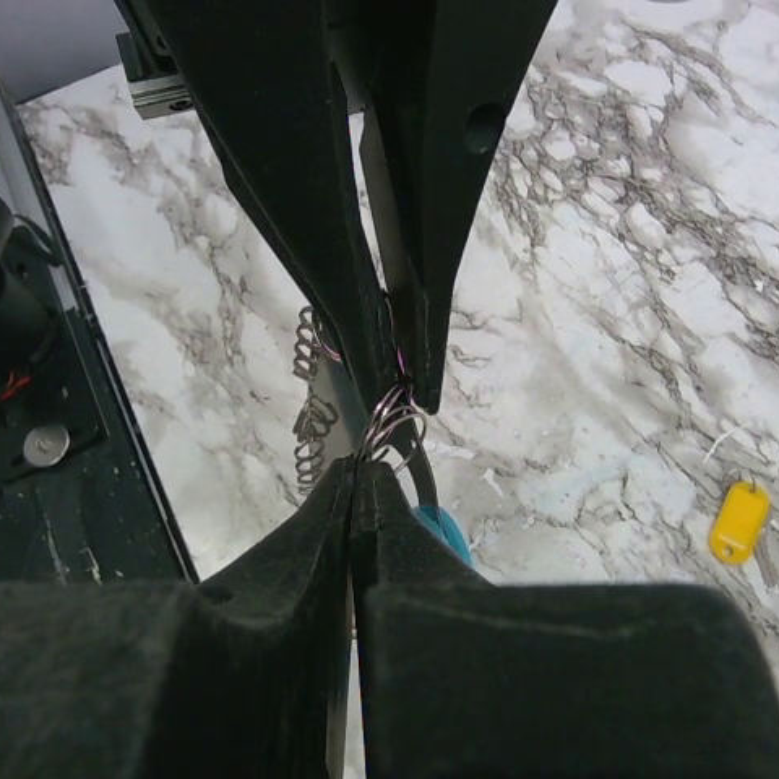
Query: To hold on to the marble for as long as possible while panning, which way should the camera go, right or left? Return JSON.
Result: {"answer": "right"}
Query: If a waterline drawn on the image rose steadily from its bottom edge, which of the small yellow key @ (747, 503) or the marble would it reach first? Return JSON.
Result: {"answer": "the small yellow key"}
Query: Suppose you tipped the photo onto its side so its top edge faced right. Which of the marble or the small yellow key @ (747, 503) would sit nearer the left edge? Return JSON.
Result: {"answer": "the small yellow key"}
